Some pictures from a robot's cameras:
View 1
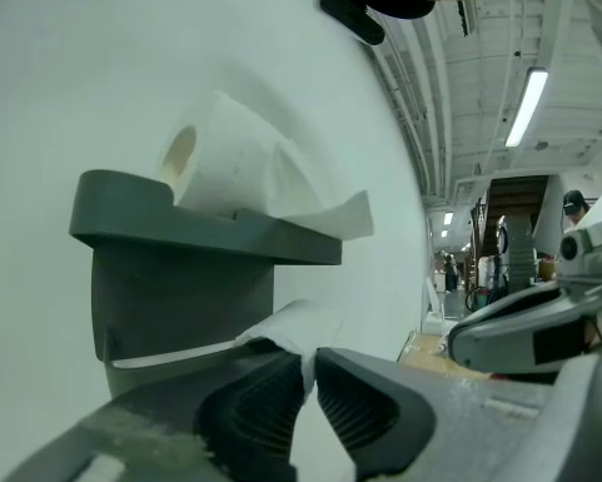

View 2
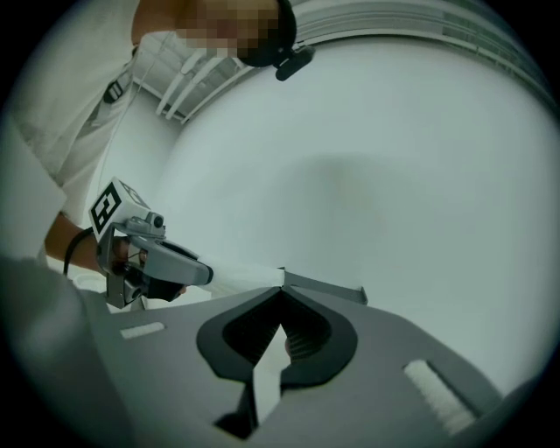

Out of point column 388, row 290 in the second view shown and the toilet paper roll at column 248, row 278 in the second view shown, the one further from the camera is point column 388, row 290 in the second view shown.
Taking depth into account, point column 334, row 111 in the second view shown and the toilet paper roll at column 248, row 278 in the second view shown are 488 mm apart.
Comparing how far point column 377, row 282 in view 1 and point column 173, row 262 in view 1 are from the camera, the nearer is point column 173, row 262 in view 1.
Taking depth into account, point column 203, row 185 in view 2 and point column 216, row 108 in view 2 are 985 mm apart.
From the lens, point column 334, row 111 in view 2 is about 322 mm away.
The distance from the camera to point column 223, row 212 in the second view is 448 mm.
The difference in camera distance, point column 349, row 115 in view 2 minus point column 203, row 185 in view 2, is -287 mm.
